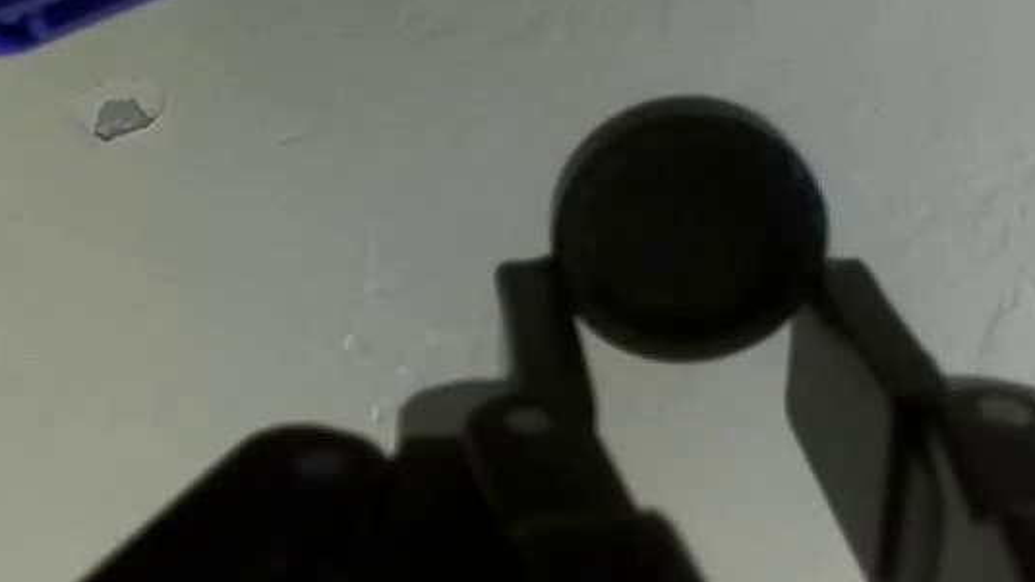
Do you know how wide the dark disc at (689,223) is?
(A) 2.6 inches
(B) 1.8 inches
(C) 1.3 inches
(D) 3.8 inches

C

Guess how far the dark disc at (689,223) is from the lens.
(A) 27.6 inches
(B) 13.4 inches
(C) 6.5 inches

C

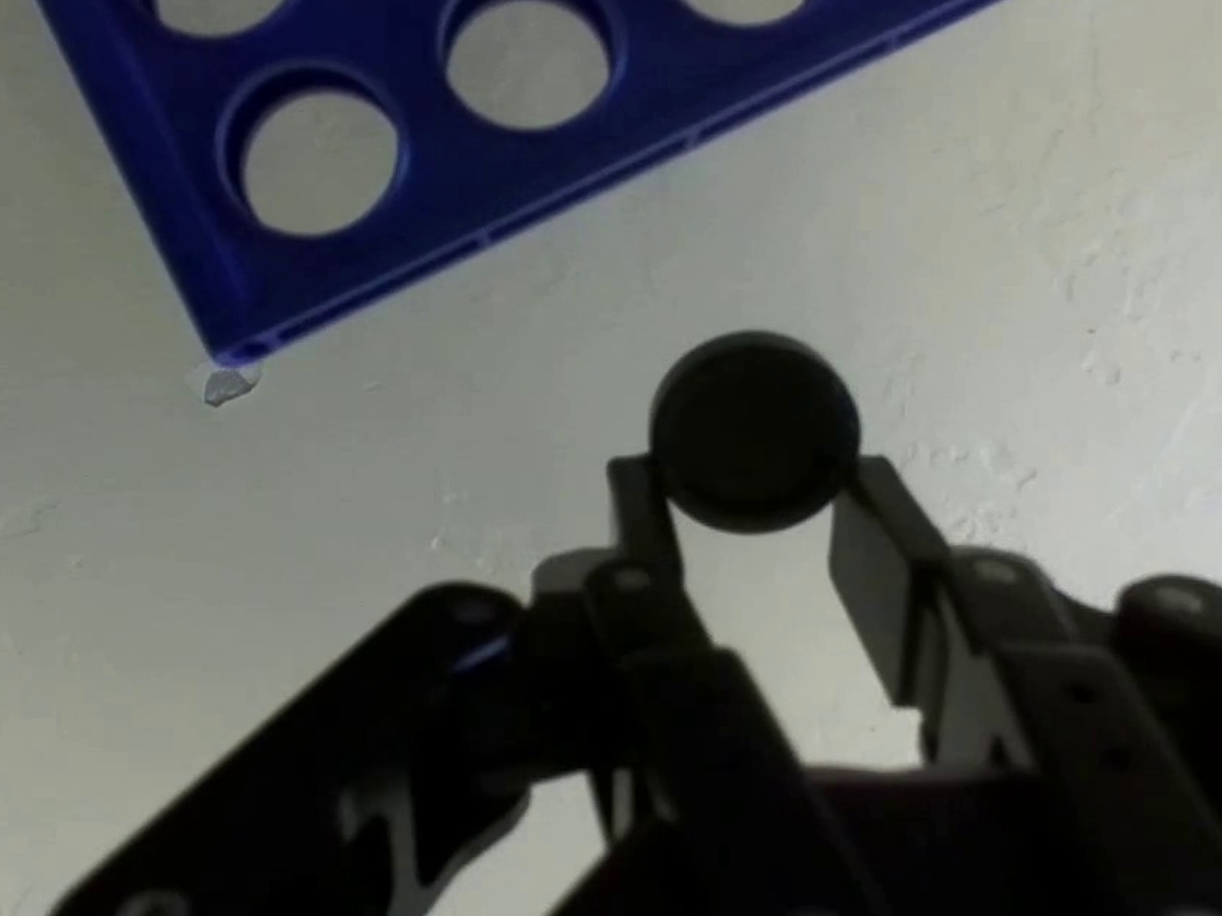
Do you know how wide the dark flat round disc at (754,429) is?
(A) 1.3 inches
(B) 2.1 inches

A

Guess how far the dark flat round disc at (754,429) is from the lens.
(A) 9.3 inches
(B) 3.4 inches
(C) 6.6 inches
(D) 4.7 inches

C

